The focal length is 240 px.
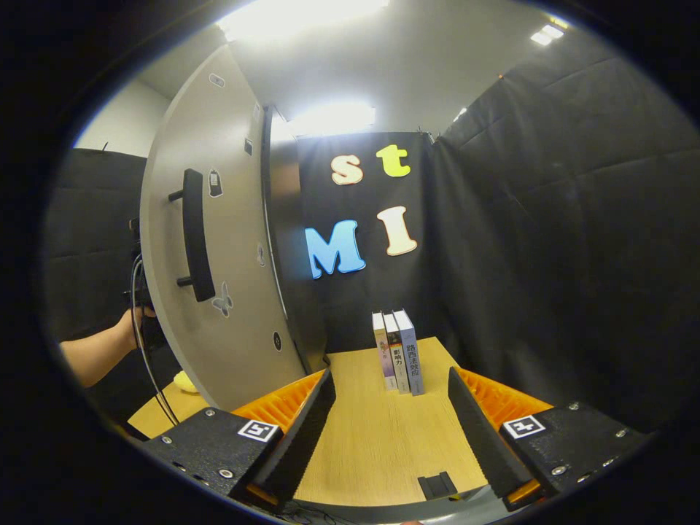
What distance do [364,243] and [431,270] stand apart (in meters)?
0.385

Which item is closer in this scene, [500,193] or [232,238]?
[232,238]

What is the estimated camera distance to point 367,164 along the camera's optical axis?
1.310 m

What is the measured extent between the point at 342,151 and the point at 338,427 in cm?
154.2

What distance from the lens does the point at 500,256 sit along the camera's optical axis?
783 mm

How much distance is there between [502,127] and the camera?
24.40 inches

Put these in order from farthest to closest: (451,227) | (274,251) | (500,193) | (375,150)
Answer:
(375,150), (451,227), (500,193), (274,251)

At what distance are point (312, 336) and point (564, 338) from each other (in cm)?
78.8

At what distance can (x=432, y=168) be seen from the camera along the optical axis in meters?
1.249

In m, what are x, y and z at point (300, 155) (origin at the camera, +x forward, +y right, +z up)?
(1.333, -0.345, 0.768)

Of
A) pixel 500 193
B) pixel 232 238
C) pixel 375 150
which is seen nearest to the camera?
pixel 232 238

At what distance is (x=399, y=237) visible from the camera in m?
1.210

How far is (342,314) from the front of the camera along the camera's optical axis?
3.804 feet

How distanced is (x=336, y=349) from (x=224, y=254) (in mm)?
983

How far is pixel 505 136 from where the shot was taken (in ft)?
2.021

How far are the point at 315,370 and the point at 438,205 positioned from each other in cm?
107.5

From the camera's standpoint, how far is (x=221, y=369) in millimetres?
212

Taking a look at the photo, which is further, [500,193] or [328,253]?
[328,253]

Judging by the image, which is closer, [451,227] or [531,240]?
[531,240]

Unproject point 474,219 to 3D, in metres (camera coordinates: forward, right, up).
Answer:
(0.942, 0.561, 0.228)

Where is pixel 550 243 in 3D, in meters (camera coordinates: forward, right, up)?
(0.520, 0.610, 0.072)

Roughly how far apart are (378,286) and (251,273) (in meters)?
0.857

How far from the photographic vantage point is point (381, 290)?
1.167 m
